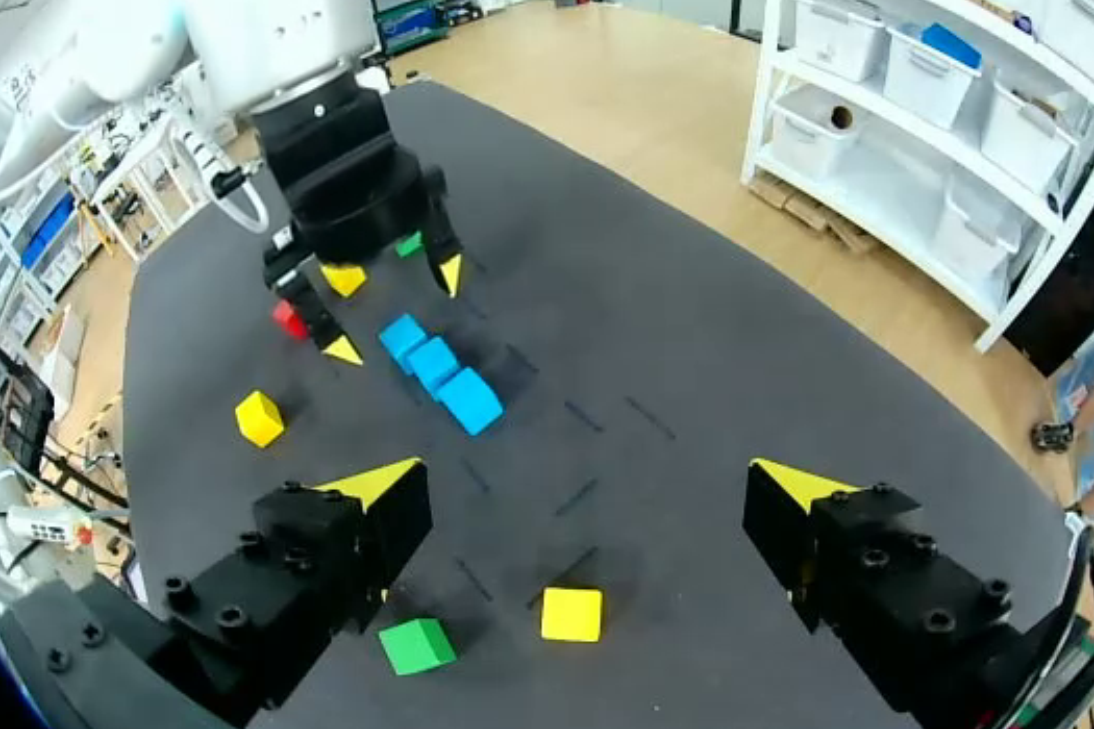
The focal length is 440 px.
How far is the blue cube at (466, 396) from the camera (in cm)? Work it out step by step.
Physical size ≈ 3.8 cm
Opposite edges: (452, 379), (489, 422)
Apparent size = sqrt((489 - 452)^2 + (422 - 379)^2) = 57 px
Depth = focal length * physical size / apparent size = 440 * 3.8 / 57 = 29.3 cm
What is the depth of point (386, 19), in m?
2.520
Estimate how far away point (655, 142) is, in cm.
177.0
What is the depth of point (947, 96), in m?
0.806
